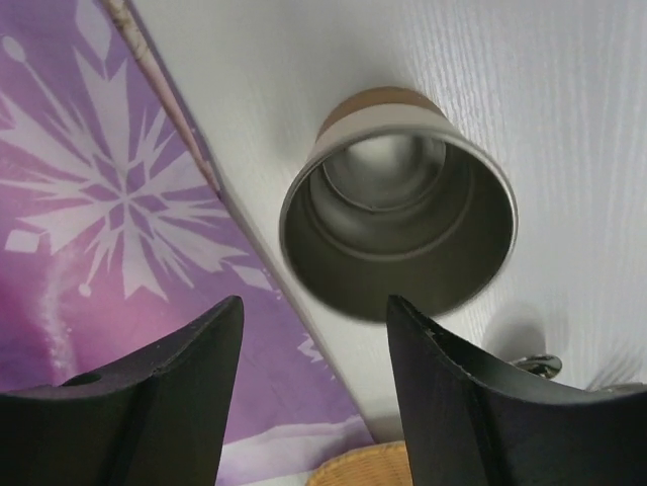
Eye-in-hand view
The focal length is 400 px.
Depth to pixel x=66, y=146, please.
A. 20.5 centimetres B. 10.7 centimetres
A
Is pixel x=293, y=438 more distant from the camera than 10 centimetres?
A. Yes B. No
A
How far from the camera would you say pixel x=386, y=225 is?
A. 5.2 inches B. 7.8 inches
B
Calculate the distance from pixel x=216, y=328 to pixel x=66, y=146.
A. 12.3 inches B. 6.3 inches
B
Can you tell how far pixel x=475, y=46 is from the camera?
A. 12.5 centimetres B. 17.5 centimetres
B
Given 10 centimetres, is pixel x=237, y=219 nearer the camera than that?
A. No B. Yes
A
